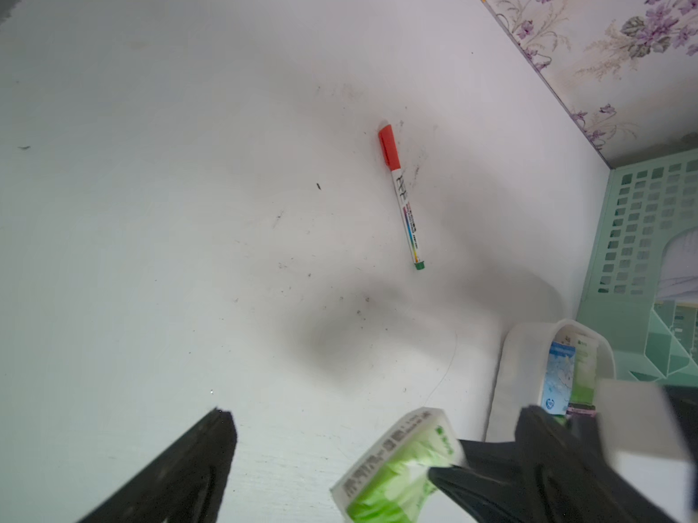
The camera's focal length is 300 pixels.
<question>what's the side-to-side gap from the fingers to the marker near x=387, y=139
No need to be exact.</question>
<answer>1 cm to the right</answer>
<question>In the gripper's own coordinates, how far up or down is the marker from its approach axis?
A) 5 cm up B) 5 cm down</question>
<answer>A) 5 cm up</answer>
